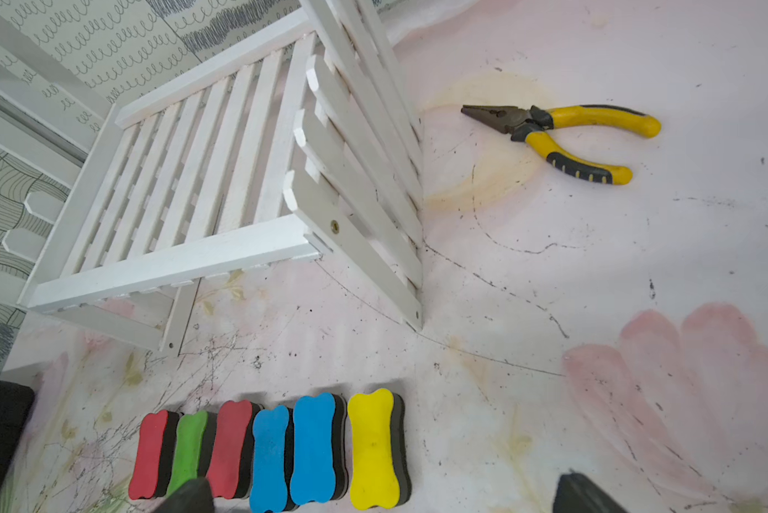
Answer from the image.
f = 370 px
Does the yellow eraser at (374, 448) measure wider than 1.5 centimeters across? yes
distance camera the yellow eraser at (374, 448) 25.4 centimeters
